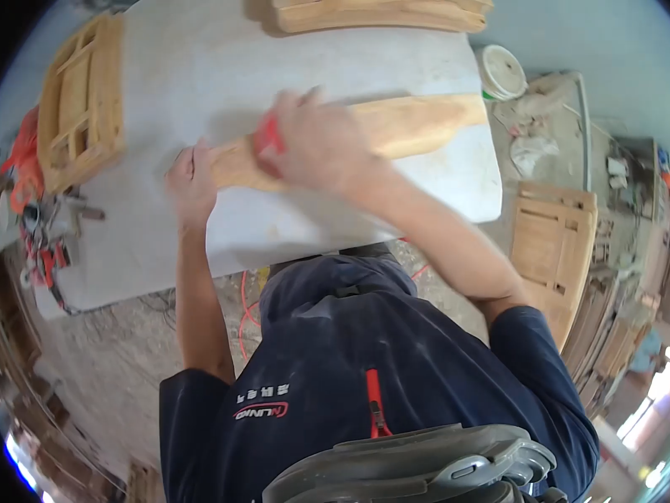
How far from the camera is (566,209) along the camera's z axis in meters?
1.032

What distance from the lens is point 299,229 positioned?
628 mm

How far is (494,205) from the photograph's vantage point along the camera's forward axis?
0.640m

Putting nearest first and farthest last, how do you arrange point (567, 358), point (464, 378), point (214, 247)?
1. point (464, 378)
2. point (214, 247)
3. point (567, 358)

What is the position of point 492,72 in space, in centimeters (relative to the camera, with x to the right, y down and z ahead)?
(69.8, -83.3, 80.3)

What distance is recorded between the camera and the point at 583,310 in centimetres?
125.8

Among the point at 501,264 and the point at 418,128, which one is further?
the point at 418,128

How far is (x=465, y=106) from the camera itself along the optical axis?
0.353 m

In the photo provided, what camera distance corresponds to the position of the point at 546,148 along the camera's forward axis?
3.605 ft

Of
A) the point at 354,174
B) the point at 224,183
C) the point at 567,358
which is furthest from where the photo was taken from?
the point at 567,358

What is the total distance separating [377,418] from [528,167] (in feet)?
5.901

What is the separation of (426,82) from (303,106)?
501 millimetres

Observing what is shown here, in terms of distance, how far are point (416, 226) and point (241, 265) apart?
0.490 metres

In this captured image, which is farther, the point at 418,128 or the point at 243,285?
the point at 243,285

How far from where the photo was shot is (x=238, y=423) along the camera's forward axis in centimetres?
17.9

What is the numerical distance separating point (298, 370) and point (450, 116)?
0.428m

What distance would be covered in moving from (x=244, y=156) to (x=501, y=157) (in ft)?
5.266

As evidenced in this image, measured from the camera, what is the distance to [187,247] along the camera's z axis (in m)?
0.330

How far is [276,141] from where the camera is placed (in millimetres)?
263

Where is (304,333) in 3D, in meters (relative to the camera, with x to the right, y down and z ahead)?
(-0.033, 0.085, 0.257)

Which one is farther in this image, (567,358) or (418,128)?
(567,358)

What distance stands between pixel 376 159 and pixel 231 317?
4.480 feet

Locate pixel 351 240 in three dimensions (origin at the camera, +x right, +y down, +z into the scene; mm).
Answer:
(41, -29, 659)
